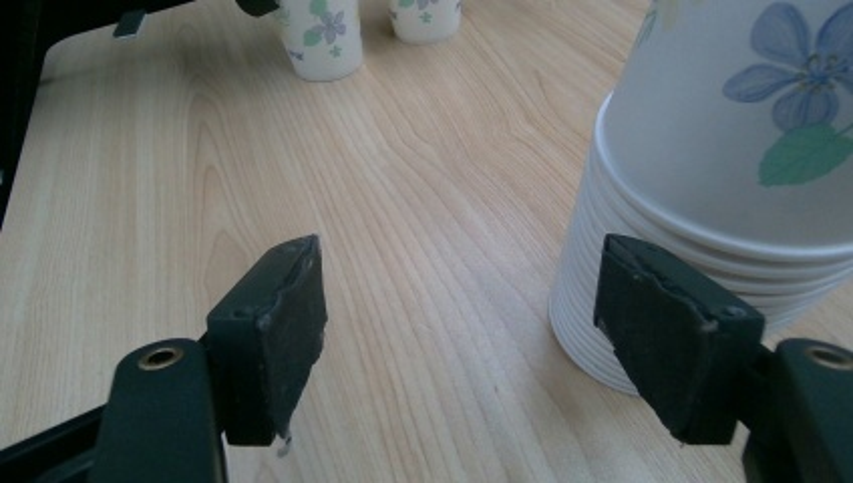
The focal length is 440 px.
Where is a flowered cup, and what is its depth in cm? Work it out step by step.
Position in the image: (320, 25)
Opposite edges: (284, 40), (361, 40)
Apparent size = 361 − 284 = 77 px
Real size ≈ 5.2 cm
Depth = focal length × real size / apparent size = 440 × 5.2 / 77 = 29.7 cm
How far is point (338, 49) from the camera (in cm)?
30.4
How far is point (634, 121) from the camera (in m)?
0.10
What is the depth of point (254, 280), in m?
0.08
